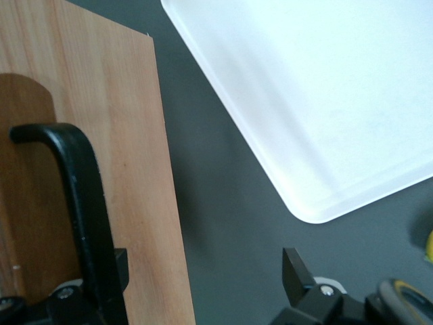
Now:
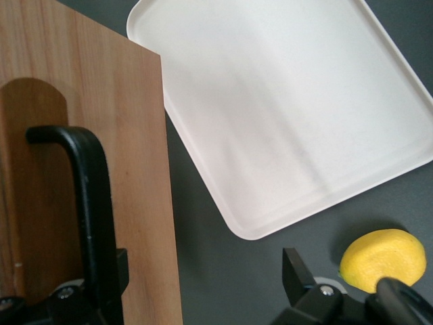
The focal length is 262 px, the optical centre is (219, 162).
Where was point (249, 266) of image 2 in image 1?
[312, 251]
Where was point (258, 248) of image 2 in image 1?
[323, 231]
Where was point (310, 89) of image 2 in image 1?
[388, 52]
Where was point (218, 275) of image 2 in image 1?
[276, 261]
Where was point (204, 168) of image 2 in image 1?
[259, 149]
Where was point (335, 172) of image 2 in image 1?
[419, 146]
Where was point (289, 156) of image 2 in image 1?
[361, 130]
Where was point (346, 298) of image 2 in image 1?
on the gripper
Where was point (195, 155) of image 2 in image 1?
[248, 134]
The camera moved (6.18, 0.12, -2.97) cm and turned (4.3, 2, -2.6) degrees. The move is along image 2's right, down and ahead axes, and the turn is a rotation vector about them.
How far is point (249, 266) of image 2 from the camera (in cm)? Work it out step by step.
In image 1: (312, 251)
Lens distortion: small
Without the rotation = (312, 251) rotated by (-4.3, -2, 2.6) degrees = (300, 276)
Shift in x = 300 - 249 = 51 px
Pixels from centre = 300 - 219 = 81 px
Depth = (focal length × move right - pixels from centre × move ahead) / shift = (262 × 6.18 - 81 × (-2.97)) / 51 = (1619.16 - (-240.57)) / 51 = 1859.73 / 51 = 36.5 cm
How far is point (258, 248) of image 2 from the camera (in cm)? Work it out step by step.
In image 1: (323, 231)
Lens distortion: small
Without the rotation = (323, 231) rotated by (-4.3, -2, 2.6) degrees = (311, 256)
Shift in x = 311 - 258 = 53 px
Pixels from centre = 311 - 219 = 92 px
Depth = (focal length × move right - pixels from centre × move ahead) / shift = (262 × 6.18 - 92 × (-2.97)) / 53 = (1619.16 - (-273.24)) / 53 = 1892.4 / 53 = 35.7 cm
